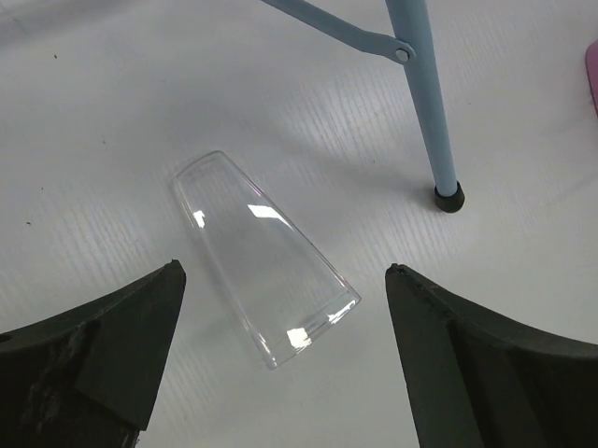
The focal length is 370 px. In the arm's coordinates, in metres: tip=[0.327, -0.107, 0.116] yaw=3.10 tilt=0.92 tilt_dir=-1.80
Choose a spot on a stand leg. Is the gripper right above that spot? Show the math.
Stand leg: pixel (409, 19)
Where the gripper would land: (257, 259)
Gap right in the picture: about 0.040 m
Gap up in the picture: about 0.095 m
Picture right, in the arm's axes = (cos(yaw), sin(yaw)) = (cos(3.10), sin(3.10)) = (-0.999, 0.042)
Picture up, in the arm's axes = (-sin(yaw), cos(yaw)) = (-0.042, -0.999)
Move = gap right * picture right + gap up * picture up = 0.040 * (-0.999, 0.042) + 0.095 * (-0.042, -0.999) = (-0.044, -0.093) m
Target = tip + move = (0.327, -0.107) + (-0.044, -0.093) = (0.283, -0.200) m
Length of the move = sqrt((-0.044)^2 + (-0.093)^2) = 0.103 m
Lined up (within 0.02 m)? 0.103 >= 0.02, so no
